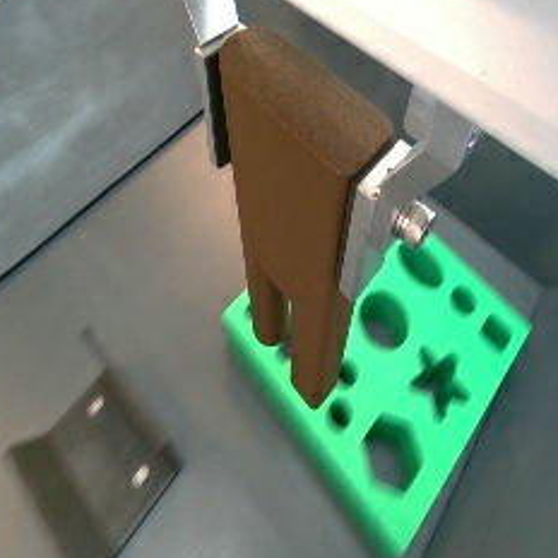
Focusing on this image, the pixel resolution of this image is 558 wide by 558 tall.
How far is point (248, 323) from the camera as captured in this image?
0.385m

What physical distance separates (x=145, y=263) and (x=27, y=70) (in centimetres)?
23.2

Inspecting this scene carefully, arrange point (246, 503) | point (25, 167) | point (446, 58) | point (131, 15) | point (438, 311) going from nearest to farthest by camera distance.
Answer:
point (446, 58), point (246, 503), point (438, 311), point (25, 167), point (131, 15)

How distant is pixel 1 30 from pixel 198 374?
392 mm

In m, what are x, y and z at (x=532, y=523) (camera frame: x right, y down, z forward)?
(0.208, 0.151, 0.310)

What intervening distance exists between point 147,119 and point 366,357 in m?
0.396

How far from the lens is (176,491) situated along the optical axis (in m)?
0.365

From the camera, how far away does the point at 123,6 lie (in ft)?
1.690

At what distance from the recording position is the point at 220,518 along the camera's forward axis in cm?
35.7

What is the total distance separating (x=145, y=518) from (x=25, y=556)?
0.108 metres

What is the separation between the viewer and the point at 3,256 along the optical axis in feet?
1.474

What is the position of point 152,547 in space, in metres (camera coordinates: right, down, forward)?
(-0.117, 0.187, 0.345)

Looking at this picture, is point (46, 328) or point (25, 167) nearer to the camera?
point (46, 328)

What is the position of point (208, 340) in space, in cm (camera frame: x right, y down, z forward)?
(-8.2, 5.3, 43.1)

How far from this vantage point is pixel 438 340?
0.385 m

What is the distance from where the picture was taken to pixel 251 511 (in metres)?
0.360

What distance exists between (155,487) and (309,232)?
30.8cm

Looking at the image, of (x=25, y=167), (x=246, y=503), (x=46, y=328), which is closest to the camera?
(x=246, y=503)

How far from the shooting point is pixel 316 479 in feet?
1.227

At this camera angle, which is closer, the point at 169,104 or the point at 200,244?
the point at 200,244

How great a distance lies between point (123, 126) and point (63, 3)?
0.431 feet

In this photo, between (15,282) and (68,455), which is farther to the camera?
(15,282)

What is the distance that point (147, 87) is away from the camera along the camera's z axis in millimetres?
536
